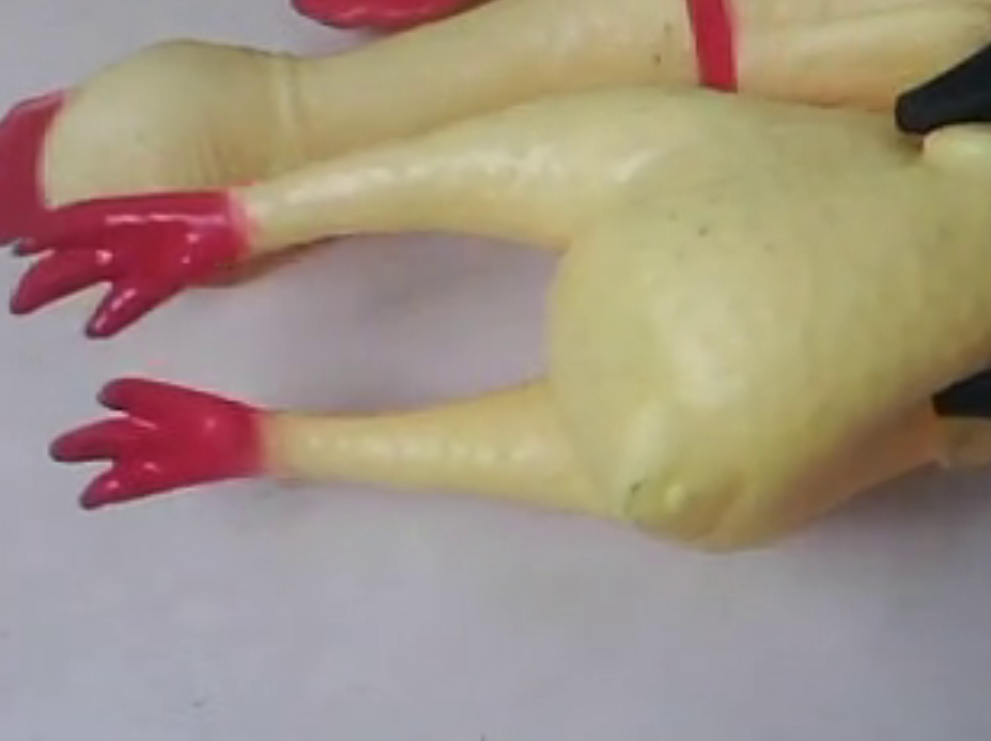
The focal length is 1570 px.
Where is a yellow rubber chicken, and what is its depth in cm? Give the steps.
Location: (784, 267)
Edges: (649, 531), (671, 92)
Span in the image = √((671 − 649)² + (531 − 92)²) = 440 px
Physical span ≈ 8.0 cm
Depth = focal length × physical span / span in the image = 1570 × 8.0 / 440 = 28.5 cm
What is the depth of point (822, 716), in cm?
32.2
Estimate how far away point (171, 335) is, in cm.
36.8
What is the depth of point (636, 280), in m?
0.272
